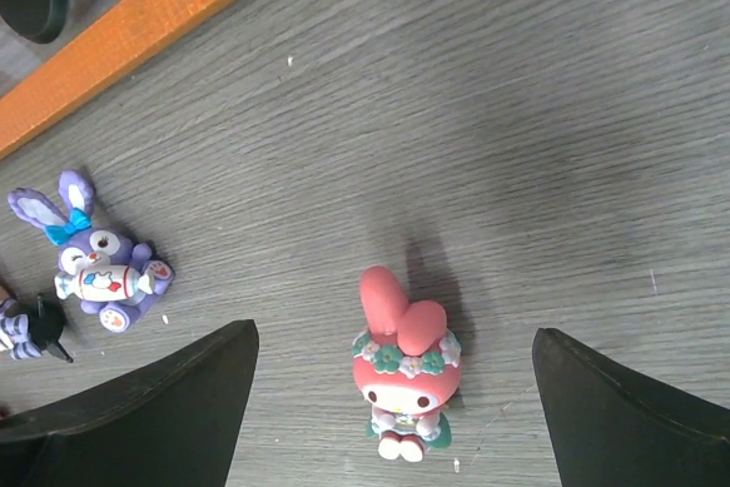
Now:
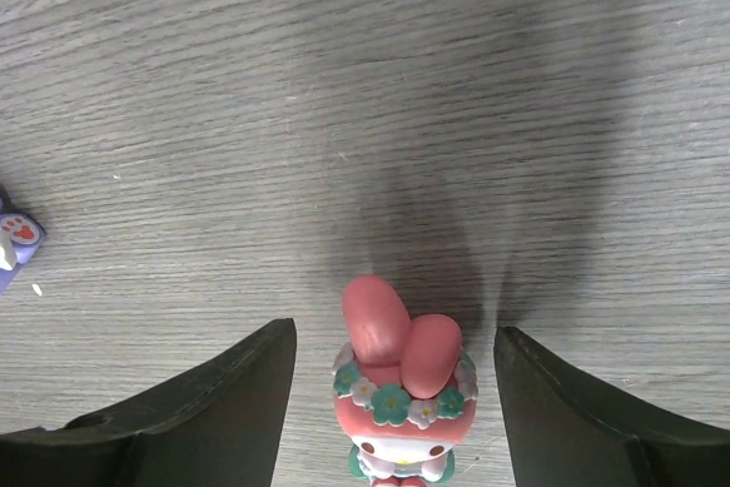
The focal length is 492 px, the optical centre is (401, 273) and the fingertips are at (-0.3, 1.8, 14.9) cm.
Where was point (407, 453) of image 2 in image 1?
[401, 401]
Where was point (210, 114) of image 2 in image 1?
[275, 178]
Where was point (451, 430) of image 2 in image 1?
[433, 384]
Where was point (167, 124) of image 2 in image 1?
[250, 188]
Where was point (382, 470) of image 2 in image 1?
[386, 423]
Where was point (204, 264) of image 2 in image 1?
[271, 287]
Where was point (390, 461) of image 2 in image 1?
[389, 411]
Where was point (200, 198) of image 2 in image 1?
[270, 236]
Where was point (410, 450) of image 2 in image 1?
[402, 397]
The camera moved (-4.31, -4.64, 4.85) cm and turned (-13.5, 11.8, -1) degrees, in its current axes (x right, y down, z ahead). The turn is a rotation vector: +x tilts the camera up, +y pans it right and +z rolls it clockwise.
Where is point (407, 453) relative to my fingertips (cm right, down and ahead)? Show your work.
Match in image 1: (401, 401)
Lens distortion: small
With the camera's turn undone = (401, 401) rotated by (13.5, -11.8, 1) degrees = (298, 282)
Shift in y = 282 - 453 = -171 px
Pixels from centre = 282 - 273 = 9 px
Depth = (focal length * move down - pixels from centre * move ahead) / shift = (492 * (-4.64) - 9 * 4.85) / (-171) = (-2282.88 - 43.65) / (-171) = -2326.53 / (-171) = 13.6 cm
Right of the camera = (x - centre x) * depth / focal length = (407 - 401) * 13.6 / 492 = 0.2 cm
Down from the camera = (y - centre y) * depth / focal length = (453 - 273) * 13.6 / 492 = 5.0 cm
From the fingertips = (right, down, depth) - fingertips = (0.2, 5.0, 13.6) - (-0.3, 1.8, 14.9) = (0.5, 3.2, -1.3) cm
Is that point where the fingertips would close? maybe
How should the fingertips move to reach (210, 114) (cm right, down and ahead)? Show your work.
Match in image 1: (275, 178)
Lens distortion: small
With the camera's turn undone = (275, 178) rotated by (13.5, -11.8, 1) degrees = (146, 31)
Shift in y = 31 - 114 = -83 px
Pixels from centre = 31 - 273 = -242 px
Depth = (focal length * move down - pixels from centre * move ahead) / shift = (492 * (-4.64) - (-242) * 4.85) / (-83) = (-2282.88 - (-1173.7)) / (-83) = -1109.18 / (-83) = 13.4 cm
Right of the camera = (x - centre x) * depth / focal length = (210 - 401) * 13.4 / 492 = -5.2 cm
Down from the camera = (y - centre y) * depth / focal length = (114 - 273) * 13.4 / 492 = -4.3 cm
From the fingertips = (right, down, depth) - fingertips = (-5.2, -4.3, 13.4) - (-0.3, 1.8, 14.9) = (-4.9, -6.1, -1.5) cm
Is that point where the fingertips would close? no
